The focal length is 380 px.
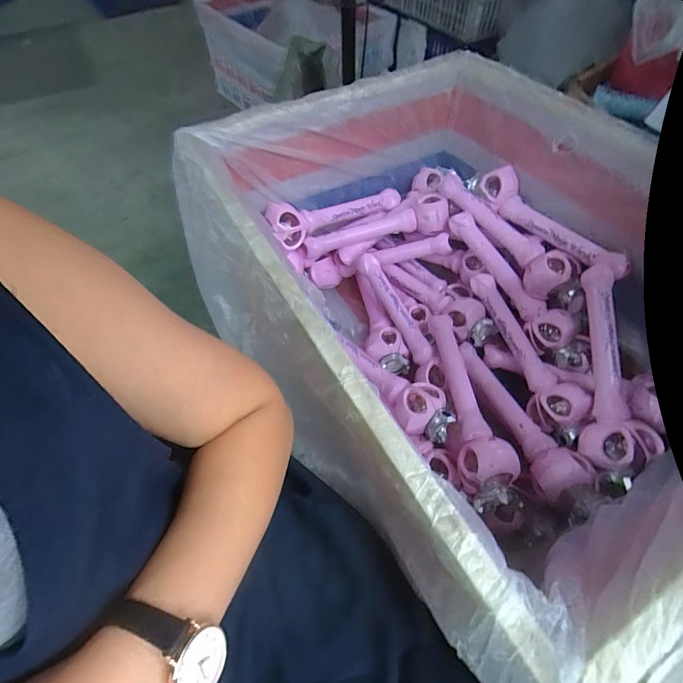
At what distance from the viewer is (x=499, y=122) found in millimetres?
792

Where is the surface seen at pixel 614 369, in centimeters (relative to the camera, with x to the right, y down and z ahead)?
(44.7, 4.6, 62.2)

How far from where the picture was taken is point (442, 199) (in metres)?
0.82

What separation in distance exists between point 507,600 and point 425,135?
2.902ft

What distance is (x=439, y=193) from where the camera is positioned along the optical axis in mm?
822

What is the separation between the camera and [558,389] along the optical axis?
0.68 m

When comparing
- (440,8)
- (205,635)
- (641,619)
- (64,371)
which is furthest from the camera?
(440,8)

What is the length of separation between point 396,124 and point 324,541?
0.80 meters

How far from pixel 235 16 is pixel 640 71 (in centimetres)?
147.1

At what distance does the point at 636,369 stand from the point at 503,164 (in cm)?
49.0

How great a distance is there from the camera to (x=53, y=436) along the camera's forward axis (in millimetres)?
157

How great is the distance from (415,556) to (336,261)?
2.191 feet

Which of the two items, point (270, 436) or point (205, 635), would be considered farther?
point (270, 436)

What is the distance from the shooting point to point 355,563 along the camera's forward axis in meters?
0.37

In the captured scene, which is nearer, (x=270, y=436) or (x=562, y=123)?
(x=270, y=436)

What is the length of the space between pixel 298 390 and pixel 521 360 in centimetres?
47.9

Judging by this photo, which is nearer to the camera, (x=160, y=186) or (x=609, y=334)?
(x=609, y=334)

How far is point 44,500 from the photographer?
0.16 m

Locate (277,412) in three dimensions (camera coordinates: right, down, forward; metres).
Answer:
(-0.053, 0.058, 0.314)

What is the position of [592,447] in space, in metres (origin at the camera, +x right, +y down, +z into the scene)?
(0.400, 0.169, 0.606)

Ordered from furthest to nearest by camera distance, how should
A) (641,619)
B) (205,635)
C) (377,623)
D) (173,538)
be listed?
(377,623) > (641,619) > (173,538) > (205,635)

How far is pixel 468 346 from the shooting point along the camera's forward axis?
0.76m

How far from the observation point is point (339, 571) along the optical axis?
37.2 cm
